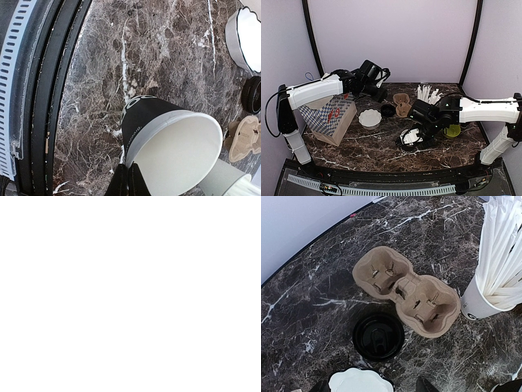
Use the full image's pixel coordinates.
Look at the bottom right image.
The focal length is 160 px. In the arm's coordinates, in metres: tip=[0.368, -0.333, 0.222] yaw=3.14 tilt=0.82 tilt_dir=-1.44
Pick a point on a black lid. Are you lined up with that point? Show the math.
Black lid: pixel (378, 336)
Going straight down, the gripper lands at: (388, 373)
Offset right in the picture ≈ -0.015 m
Offset up in the picture ≈ 0.069 m
Picture right, in the arm's axes = (cos(yaw), sin(yaw)) = (cos(3.14), sin(3.14)) = (-1.000, 0.002)
Picture up, in the arm's axes = (-sin(yaw), cos(yaw)) = (-0.002, -1.000)
Move = offset right × picture right + offset up × picture up = -0.015 × (-1.000, 0.002) + 0.069 × (-0.002, -1.000) = (0.015, -0.069) m
New position = tip + move = (0.368, -0.333) + (0.015, -0.069) = (0.383, -0.402) m
Length of the move = √(0.015² + (-0.069)²) = 0.071 m
Lined up (within 0.02 m)? 0.071 ≥ 0.02, so no
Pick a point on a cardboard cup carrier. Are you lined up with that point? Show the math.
Cardboard cup carrier: pixel (408, 289)
Going straight down, the gripper lands at: (388, 373)
Offset right in the picture ≈ 0.046 m
Offset up in the picture ≈ 0.142 m
Picture right, in the arm's axes = (cos(yaw), sin(yaw)) = (cos(3.14), sin(3.14)) = (-1.000, 0.002)
Picture up, in the arm's axes = (-sin(yaw), cos(yaw)) = (-0.002, -1.000)
Move = offset right × picture right + offset up × picture up = 0.046 × (-1.000, 0.002) + 0.142 × (-0.002, -1.000) = (-0.046, -0.142) m
New position = tip + move = (0.368, -0.333) + (-0.046, -0.142) = (0.322, -0.475) m
Length of the move = √((-0.046)² + (-0.142)²) = 0.149 m
Lined up (within 0.02 m)? 0.149 ≥ 0.02, so no
